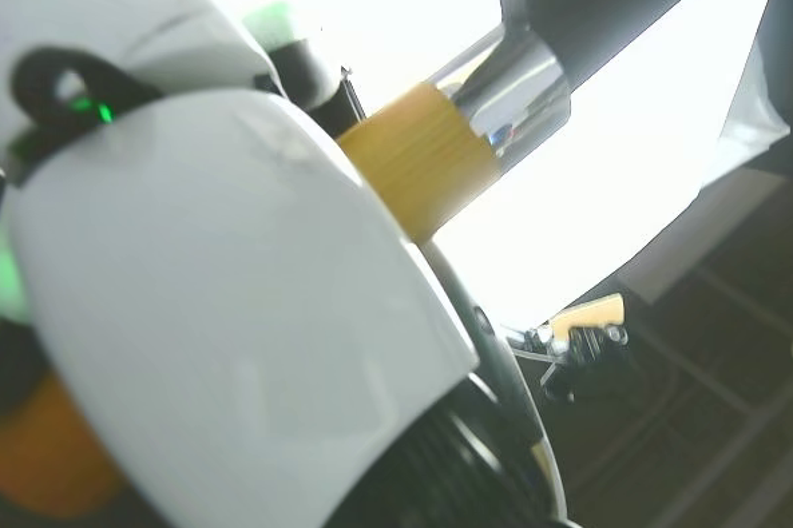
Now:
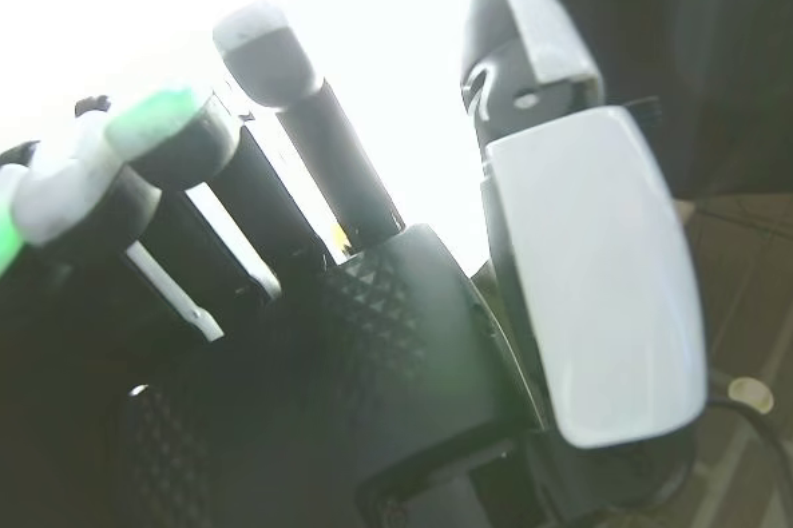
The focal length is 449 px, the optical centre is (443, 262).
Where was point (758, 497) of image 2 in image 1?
[788, 442]
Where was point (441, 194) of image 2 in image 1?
[624, 198]
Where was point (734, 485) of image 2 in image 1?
[769, 427]
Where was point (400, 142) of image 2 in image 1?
[610, 159]
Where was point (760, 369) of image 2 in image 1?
out of view
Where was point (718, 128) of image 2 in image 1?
out of view
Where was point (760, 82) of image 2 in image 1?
out of view
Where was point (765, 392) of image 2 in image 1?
out of view
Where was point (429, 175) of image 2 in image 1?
[622, 184]
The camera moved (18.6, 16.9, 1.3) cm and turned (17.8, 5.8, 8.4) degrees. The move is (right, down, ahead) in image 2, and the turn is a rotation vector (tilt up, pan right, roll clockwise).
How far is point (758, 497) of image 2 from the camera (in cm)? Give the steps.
In image 1: (788, 442)
Lens distortion: too large to triangulate
Depth by eye: about 152.3 cm
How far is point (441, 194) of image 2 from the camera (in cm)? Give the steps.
In image 1: (624, 198)
Lens distortion: small
Corrected for the turn = (624, 198) rotated by (-17.8, -5.8, -8.4) degrees = (572, 316)
Parallax in x = 572 - 441 = 131 px
Pixels from centre = 572 - 443 = 129 px
Depth = (focal length * move right - pixels from centre * move ahead) / parallax = (449 * 18.6 - 129 * 1.3) / 131 = (8351.4 - 167.7) / 131 = 8183.7 / 131 = 62.5 cm
